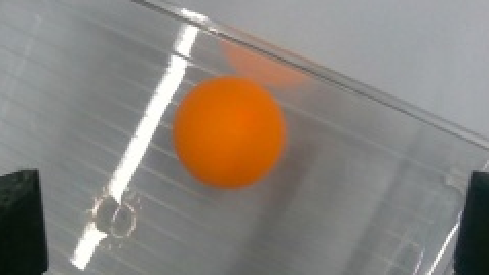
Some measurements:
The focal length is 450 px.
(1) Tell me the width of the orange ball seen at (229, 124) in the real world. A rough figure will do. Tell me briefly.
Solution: The orange ball seen at (229, 124) is approximately 4 cm in width.
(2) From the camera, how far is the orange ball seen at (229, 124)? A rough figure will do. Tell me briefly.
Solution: Looking through the camera, the orange ball seen at (229, 124) is about 15 cm away.
